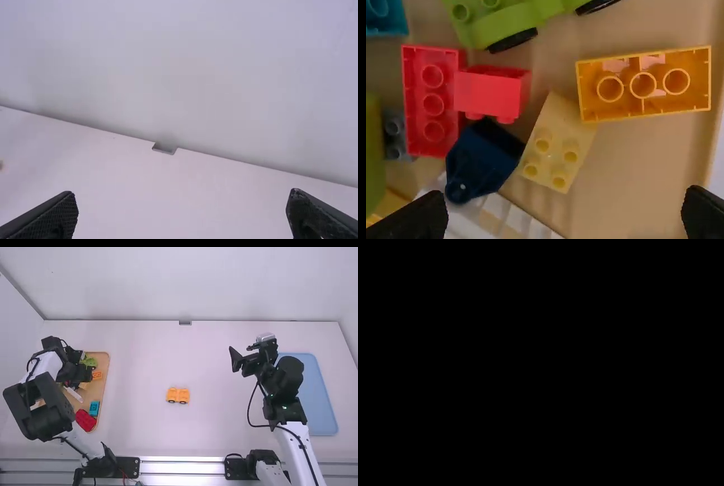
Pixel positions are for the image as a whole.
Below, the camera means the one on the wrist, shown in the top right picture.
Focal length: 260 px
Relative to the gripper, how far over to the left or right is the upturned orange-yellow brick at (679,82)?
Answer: Right 2.3in.
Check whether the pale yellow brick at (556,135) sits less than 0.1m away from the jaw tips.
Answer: Yes.
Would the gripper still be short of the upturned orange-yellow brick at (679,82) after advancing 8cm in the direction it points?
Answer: No.
